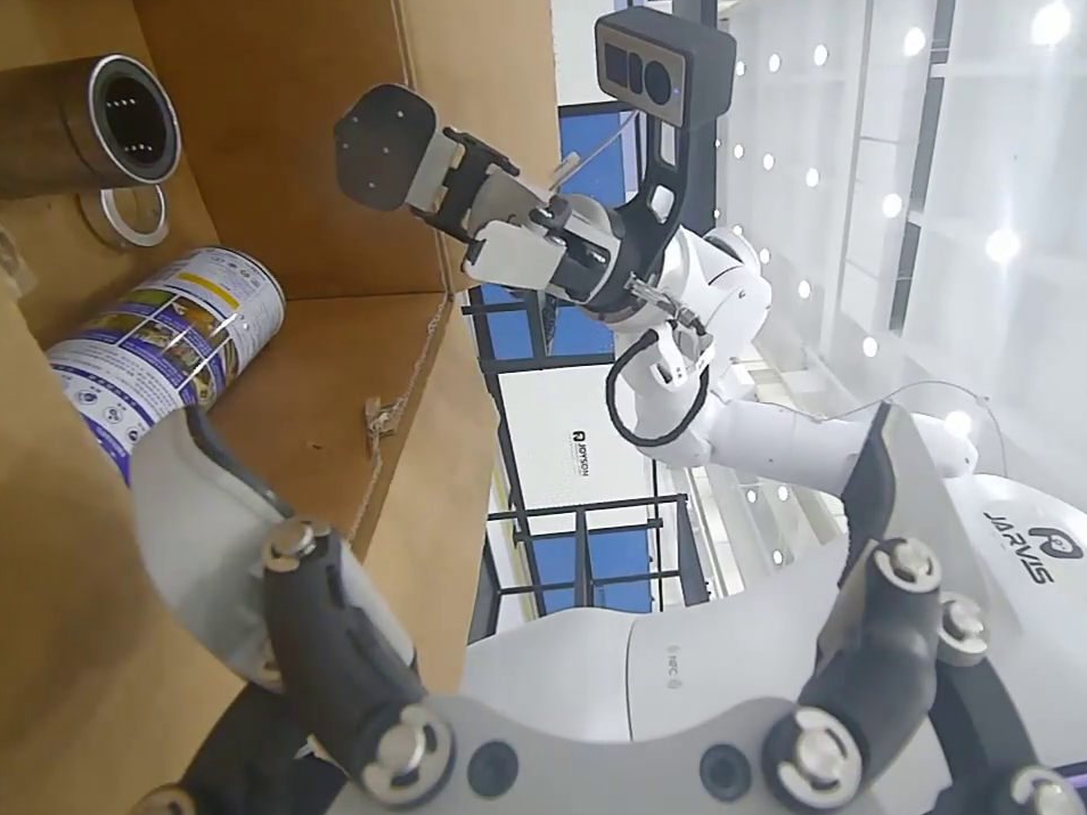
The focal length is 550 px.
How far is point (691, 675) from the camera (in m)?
0.440
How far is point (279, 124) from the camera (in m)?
0.330
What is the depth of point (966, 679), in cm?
7.3
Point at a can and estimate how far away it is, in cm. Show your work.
Location: (191, 326)
Opposite edges: (135, 289), (214, 400)
Size in the image = √((214 − 135)² + (400 − 289)²) = 136 px
Physical size ≈ 6.3 cm
Depth = focal length × physical size / size in the image = 550 × 6.3 / 136 = 25.5 cm
